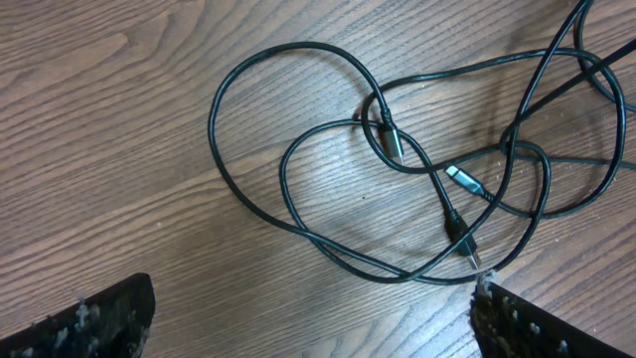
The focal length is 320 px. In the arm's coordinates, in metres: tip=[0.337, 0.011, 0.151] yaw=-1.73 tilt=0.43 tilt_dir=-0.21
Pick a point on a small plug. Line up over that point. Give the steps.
Small plug: at (455, 224)
Spot straight below the gripper: (312, 218)
Error right in the image ≈ 0.110 m
Error up in the image ≈ -0.003 m
Image right, in the arm's axes = (cos(yaw), sin(yaw)) = (cos(-1.73), sin(-1.73)) = (-0.159, -0.987)
Image up, in the arm's axes = (-sin(yaw), cos(yaw)) = (0.987, -0.159)
Move = error right × image right + error up × image up = 0.110 × (-0.159, -0.987) + (-0.003) × (0.987, -0.159) = (-0.020, -0.108) m
Target = tip + move = (0.337, 0.011) + (-0.020, -0.108) = (0.317, -0.097) m
Length of the move = √((-0.020)² + (-0.108)²) = 0.110 m
Lined up before moving (within 0.02 m)? 0.110 ≥ 0.02, so no
